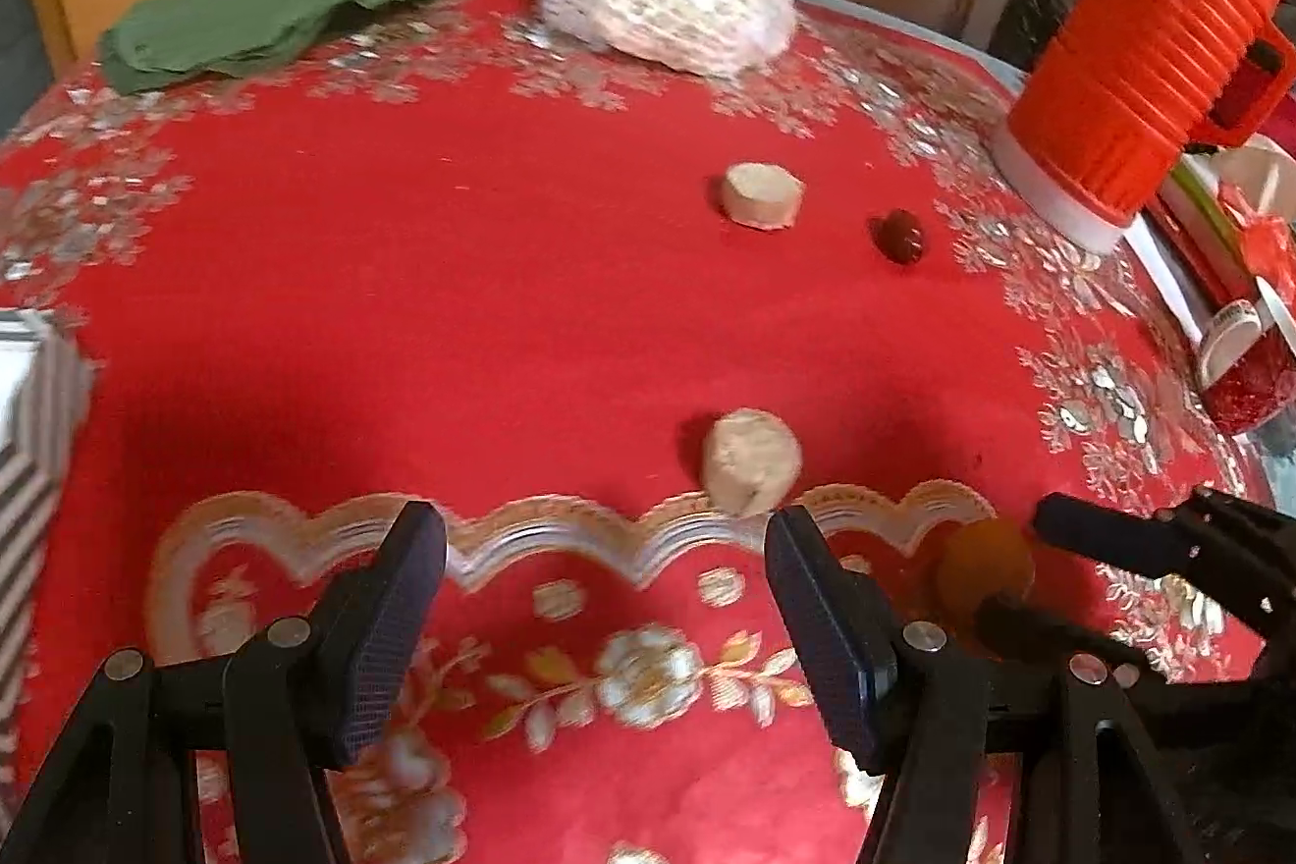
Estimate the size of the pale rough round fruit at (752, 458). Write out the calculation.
Actual span ~ 3.1 cm
Opposite edges: (752, 409), (752, 514)
Span in the image = 514 - 409 = 105 px
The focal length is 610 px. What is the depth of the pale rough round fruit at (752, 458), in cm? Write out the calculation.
Distance from the camera = focal length * actual span / span in the image = 610 * 3.1 / 105 = 18.0 cm
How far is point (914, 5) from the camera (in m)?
0.776
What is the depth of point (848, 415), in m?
0.200
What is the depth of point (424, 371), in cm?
18.4
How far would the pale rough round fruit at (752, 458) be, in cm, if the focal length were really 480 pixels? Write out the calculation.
Distance from the camera = focal length * actual span / span in the image = 480 * 3.1 / 105 = 14.2 cm
